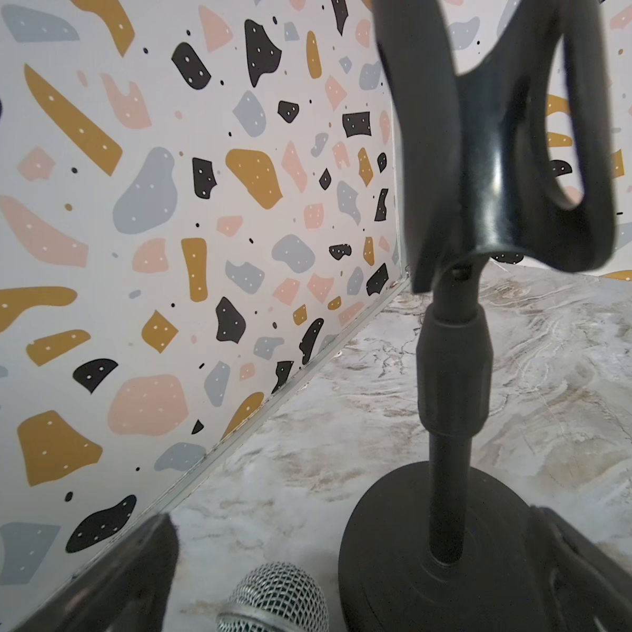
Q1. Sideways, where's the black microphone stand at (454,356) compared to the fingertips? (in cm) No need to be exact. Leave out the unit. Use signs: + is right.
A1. 3

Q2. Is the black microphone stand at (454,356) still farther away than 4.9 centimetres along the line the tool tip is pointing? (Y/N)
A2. N

